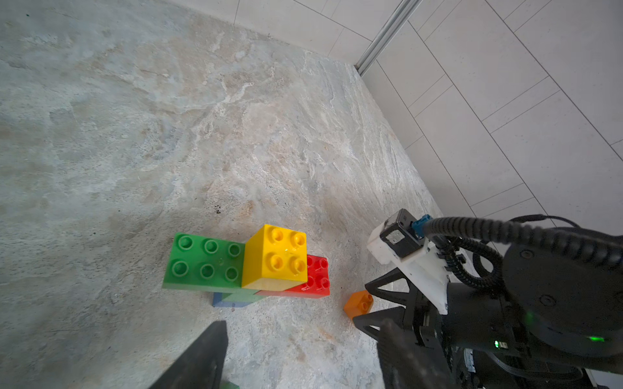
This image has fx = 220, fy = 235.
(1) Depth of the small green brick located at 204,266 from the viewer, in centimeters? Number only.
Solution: 13.9
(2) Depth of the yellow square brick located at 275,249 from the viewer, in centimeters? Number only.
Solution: 13.2
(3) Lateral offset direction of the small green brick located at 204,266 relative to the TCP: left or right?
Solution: left
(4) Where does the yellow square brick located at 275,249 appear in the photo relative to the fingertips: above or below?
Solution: above
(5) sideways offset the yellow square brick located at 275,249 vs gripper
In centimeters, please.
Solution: left 1.6
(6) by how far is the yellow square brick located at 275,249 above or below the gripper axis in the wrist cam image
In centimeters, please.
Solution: up 0.6
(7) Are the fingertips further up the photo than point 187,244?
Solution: no
